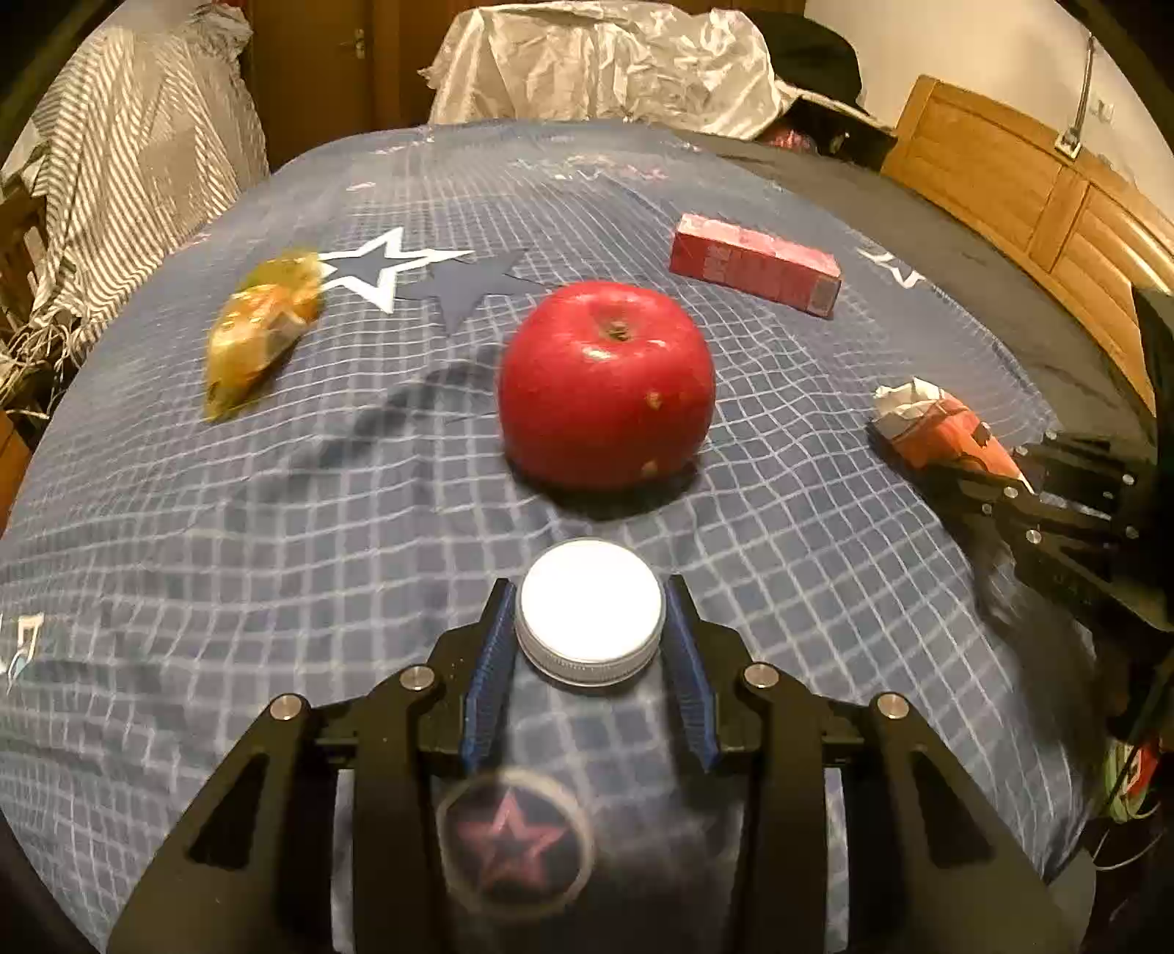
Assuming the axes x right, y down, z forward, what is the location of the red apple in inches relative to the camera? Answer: (0.2, -1.1, 4.9)
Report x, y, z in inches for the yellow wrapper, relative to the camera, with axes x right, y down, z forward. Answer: (-6.1, -2.8, 6.4)
